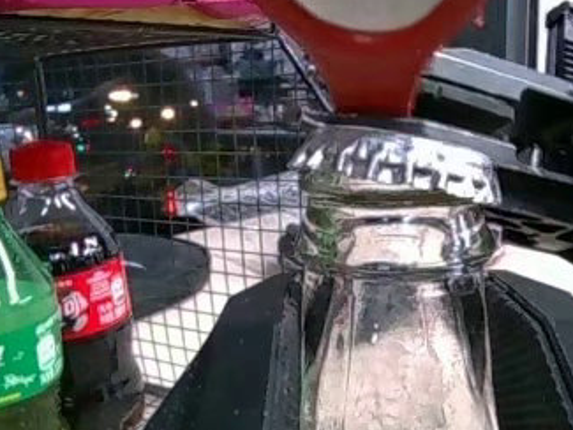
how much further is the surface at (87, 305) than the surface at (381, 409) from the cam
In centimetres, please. 23.7
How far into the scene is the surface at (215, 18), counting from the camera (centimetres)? 26.6
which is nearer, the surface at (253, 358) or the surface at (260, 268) surface at (253, 358)
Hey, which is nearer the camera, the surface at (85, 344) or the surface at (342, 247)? surface at (342, 247)
